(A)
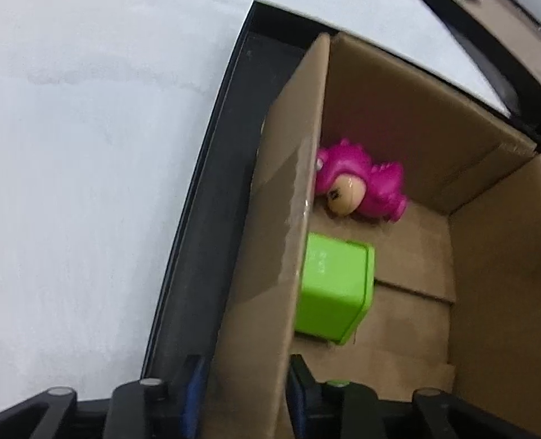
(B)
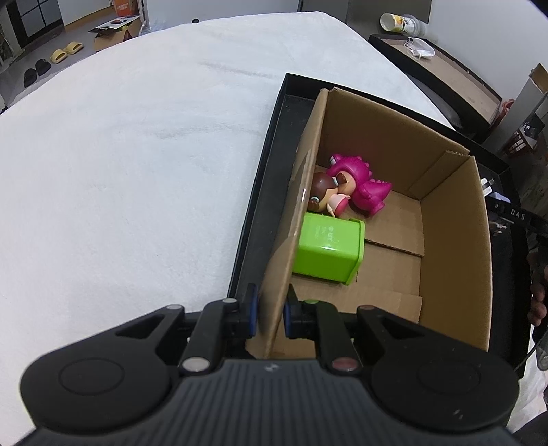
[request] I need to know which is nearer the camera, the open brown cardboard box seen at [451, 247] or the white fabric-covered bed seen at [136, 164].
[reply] open brown cardboard box
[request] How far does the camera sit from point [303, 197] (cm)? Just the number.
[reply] 13.3
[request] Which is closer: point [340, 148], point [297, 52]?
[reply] point [340, 148]
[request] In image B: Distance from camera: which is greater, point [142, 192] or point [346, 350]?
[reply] point [142, 192]
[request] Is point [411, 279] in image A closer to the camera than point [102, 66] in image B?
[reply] yes
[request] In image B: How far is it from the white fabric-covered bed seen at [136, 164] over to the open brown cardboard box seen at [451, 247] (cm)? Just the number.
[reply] 33.6
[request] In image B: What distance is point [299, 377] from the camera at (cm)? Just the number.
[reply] 5.6
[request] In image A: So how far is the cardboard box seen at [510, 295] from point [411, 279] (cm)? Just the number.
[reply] 6.7
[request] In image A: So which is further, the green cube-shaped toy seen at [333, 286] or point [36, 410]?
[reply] green cube-shaped toy seen at [333, 286]
